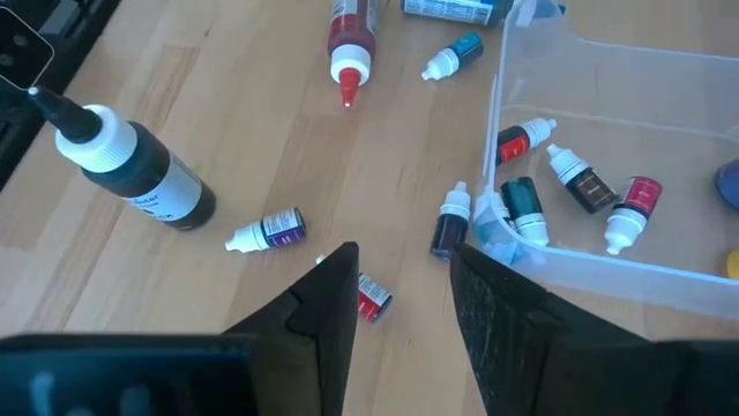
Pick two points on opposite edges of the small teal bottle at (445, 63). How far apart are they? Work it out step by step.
Actual size ≈ 4.9 cm
Opposite edges: (425, 79), (481, 38)
Size in pixels = √((481 − 425)² + (79 − 38)²) = 69 px
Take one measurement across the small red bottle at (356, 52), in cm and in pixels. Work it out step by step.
Actual size ≈ 3.1 cm
Opposite edges: (328, 50), (373, 54)
Size in pixels = √((373 − 328)² + (54 − 50)²) = 45 px
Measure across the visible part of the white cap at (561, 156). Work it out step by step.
Actual size ≈ 2.4 cm
Opposite edges: (552, 144), (575, 174)
Size in pixels = √((575 − 552)² + (174 − 144)²) = 38 px
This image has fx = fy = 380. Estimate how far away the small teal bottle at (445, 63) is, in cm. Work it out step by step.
Depth = focal length × actual size ÷ size in pixels = 380 × 4.9 ÷ 69 = 27.0 cm
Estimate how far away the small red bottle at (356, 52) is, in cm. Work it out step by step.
Depth = focal length × actual size ÷ size in pixels = 380 × 3.1 ÷ 45 = 26.2 cm
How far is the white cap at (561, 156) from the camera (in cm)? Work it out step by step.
Depth = focal length × actual size ÷ size in pixels = 380 × 2.4 ÷ 38 = 24.0 cm
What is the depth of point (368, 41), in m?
0.258
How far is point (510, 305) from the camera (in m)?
0.073
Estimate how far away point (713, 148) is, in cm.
24.7
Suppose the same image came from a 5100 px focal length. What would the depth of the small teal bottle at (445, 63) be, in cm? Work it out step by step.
Depth = focal length × actual size ÷ size in pixels = 5100 × 4.9 ÷ 69 = 362.2 cm
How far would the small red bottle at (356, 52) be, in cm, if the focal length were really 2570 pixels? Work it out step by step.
Depth = focal length × actual size ÷ size in pixels = 2570 × 3.1 ÷ 45 = 177.0 cm
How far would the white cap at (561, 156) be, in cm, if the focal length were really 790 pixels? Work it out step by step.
Depth = focal length × actual size ÷ size in pixels = 790 × 2.4 ÷ 38 = 49.9 cm
